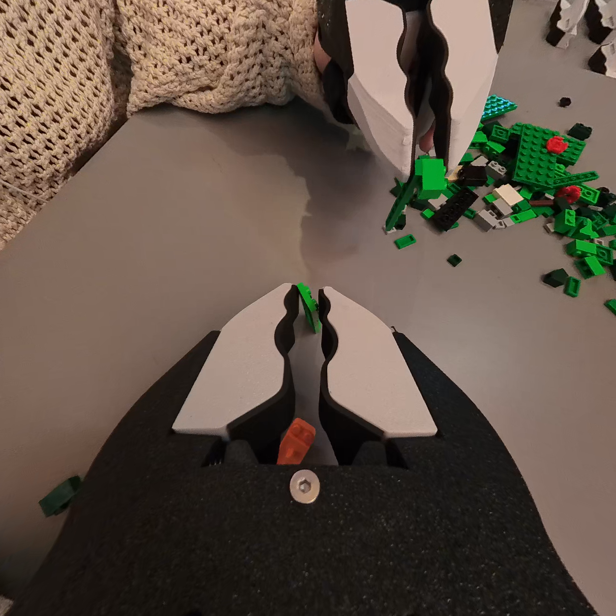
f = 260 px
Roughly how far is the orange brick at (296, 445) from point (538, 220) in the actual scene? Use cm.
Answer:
27 cm
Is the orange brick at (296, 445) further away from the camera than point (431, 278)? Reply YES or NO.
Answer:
NO
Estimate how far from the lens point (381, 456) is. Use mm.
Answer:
57 mm
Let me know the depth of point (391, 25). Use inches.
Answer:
5 in
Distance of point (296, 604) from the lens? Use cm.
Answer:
4 cm
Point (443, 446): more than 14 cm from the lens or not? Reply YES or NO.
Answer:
NO
